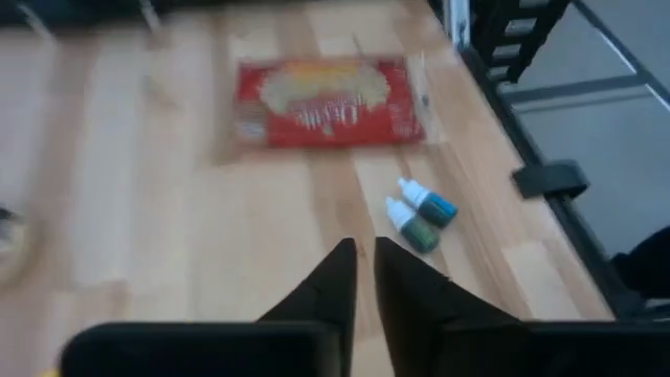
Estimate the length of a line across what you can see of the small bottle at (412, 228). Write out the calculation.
Physical span ≈ 4.9 cm
Edge pixels: (386, 202), (432, 248)
Span in the image = √((432 - 386)² + (248 - 202)²) = 65 px
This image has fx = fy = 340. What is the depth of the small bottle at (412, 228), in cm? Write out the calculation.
Distance from the camera = focal length × physical span / span in the image = 340 × 4.9 / 65 = 25.6 cm
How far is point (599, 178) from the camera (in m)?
1.176
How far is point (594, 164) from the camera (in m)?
1.209
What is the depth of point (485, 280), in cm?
23.7
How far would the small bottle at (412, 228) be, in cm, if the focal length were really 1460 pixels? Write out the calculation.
Distance from the camera = focal length × physical span / span in the image = 1460 × 4.9 / 65 = 110.1 cm
